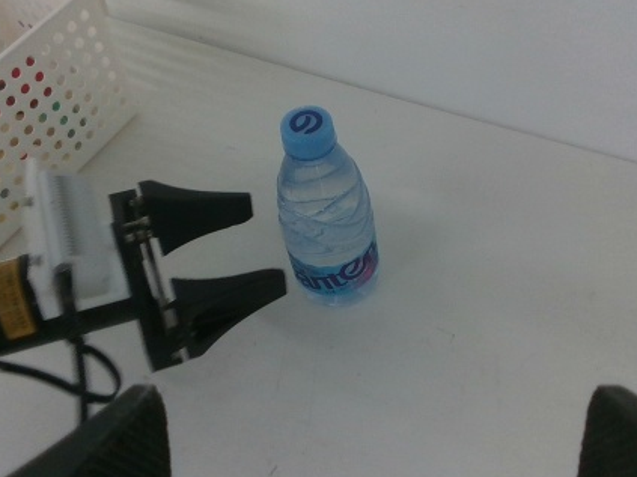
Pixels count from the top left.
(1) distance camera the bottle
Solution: 433 mm
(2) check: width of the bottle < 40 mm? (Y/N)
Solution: N
